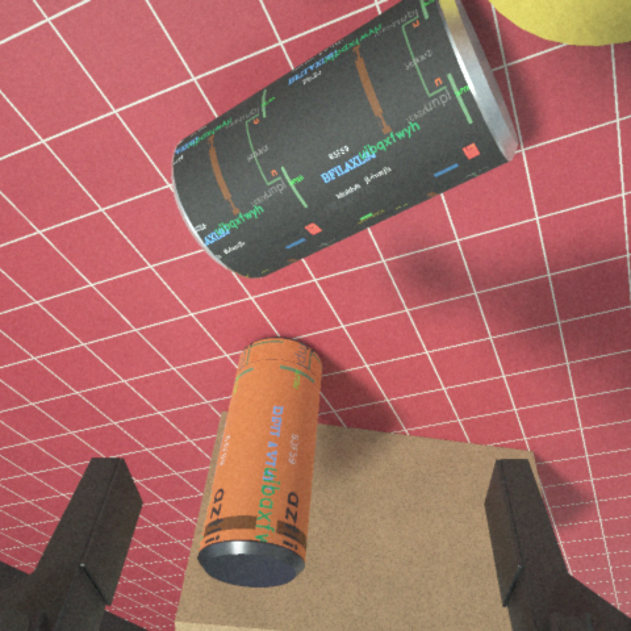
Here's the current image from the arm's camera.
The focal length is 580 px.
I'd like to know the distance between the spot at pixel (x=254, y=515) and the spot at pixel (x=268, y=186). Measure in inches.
about 6.3 inches
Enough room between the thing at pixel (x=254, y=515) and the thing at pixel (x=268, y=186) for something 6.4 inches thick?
no
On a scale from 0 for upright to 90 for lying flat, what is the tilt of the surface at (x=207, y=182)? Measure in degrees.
about 43°
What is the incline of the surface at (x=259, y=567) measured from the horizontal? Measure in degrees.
about 0°
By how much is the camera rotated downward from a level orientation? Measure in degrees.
about 43°
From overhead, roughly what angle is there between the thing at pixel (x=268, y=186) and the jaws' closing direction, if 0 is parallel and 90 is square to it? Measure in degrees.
about 32°
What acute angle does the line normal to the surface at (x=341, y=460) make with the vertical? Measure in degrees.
about 90°
